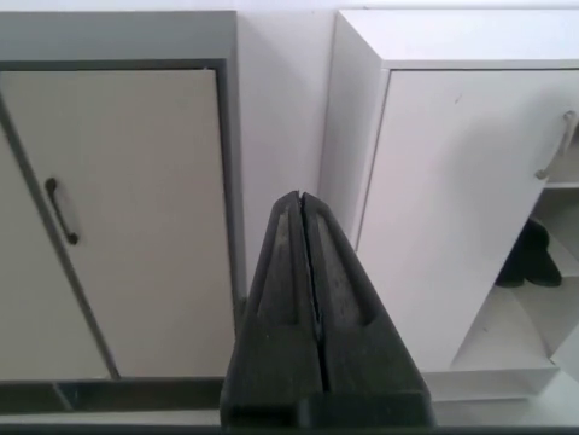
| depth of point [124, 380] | 729 millimeters |
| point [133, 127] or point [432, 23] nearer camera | point [133, 127] |
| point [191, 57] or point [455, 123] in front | point [191, 57] |
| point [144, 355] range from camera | 690 millimeters |
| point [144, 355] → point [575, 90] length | 735 millimeters |
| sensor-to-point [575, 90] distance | 454 millimeters |
